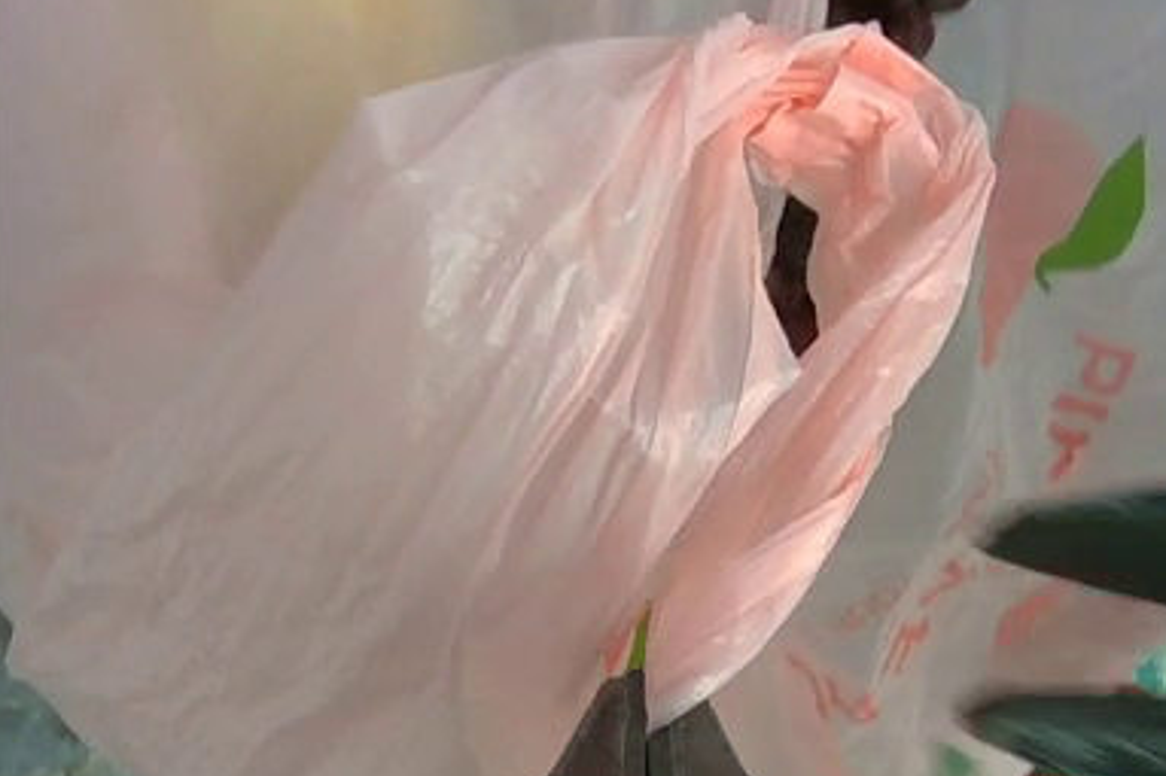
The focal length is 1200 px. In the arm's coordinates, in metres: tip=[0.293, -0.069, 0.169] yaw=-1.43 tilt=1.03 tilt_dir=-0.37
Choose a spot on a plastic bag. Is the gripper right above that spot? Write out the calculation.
Plastic bag: pixel (302, 488)
Where the gripper would land: (534, 679)
Error right in the image ≈ -0.017 m
Error up in the image ≈ 0.028 m
Image right, in the arm's axes = (cos(yaw), sin(yaw)) = (cos(-1.43), sin(-1.43)) = (0.140, -0.990)
Image up, in the arm's axes = (-sin(yaw), cos(yaw)) = (0.990, 0.140)
Move = error right * image right + error up * image up = -0.017 * (0.140, -0.990) + 0.028 * (0.990, 0.140) = (0.025, 0.021) m
Goal = tip + move = (0.293, -0.069) + (0.025, 0.021) = (0.318, -0.048) m
Length of the move = sqrt(0.025^2 + 0.021^2) = 0.033 m
Lined up (within 0.02 m)? 0.033 >= 0.02, so no
